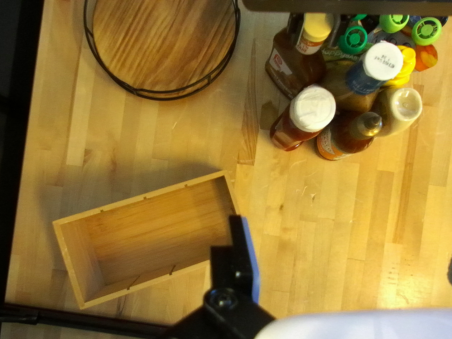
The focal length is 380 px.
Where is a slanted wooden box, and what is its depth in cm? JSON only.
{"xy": [134, 242], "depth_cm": 61.4}
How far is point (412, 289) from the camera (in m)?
0.606
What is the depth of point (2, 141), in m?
0.811
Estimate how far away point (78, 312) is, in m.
0.625
